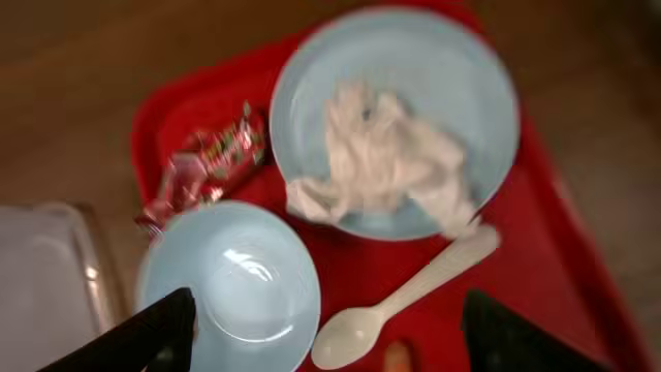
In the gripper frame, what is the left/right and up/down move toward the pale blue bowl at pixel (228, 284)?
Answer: left: 75 mm / down: 102 mm
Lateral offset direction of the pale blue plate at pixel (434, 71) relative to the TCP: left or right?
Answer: right
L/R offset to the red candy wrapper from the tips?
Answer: left: 97 mm
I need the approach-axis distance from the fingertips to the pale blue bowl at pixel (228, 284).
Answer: roughly 120 mm
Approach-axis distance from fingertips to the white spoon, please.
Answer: roughly 106 mm
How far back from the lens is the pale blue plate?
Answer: roughly 272 mm
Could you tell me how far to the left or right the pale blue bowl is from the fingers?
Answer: left: 75 mm
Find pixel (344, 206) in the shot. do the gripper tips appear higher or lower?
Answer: lower
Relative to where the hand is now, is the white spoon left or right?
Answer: right
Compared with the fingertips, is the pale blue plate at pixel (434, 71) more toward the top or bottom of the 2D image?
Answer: top
